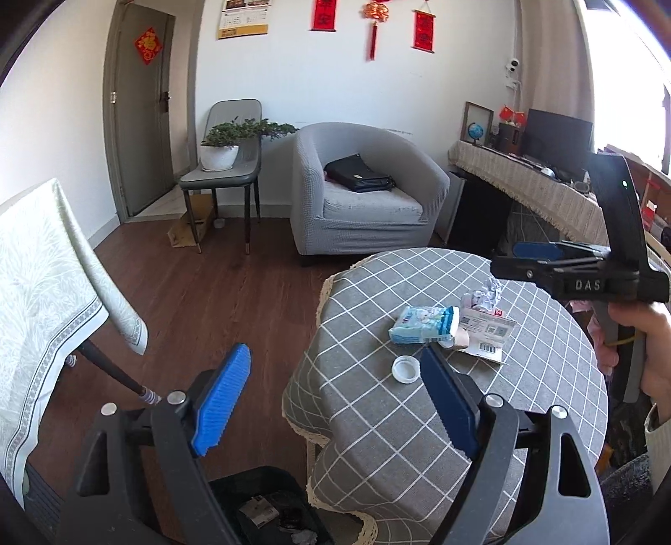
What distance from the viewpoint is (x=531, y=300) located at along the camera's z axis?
14.80 inches

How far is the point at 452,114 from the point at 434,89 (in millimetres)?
213

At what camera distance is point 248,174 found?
114.3 cm

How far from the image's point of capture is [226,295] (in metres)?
1.082

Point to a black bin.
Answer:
(269,507)

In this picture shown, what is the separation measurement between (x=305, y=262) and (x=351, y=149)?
726mm

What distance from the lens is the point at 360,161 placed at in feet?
4.542

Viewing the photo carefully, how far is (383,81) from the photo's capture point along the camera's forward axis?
122.5 centimetres

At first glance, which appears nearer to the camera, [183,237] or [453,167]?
[183,237]

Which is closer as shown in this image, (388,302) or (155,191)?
(388,302)

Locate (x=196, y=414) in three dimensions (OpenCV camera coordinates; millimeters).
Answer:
(-44, 44, 67)

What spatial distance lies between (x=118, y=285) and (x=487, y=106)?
8.516 ft

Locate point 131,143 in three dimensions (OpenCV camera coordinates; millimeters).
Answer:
(-1736, -1152, 1471)

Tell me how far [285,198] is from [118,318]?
1395 mm

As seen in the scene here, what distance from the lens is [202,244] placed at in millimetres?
1411

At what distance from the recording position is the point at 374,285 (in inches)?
14.58

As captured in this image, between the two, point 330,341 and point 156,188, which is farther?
point 156,188

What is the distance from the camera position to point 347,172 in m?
1.272
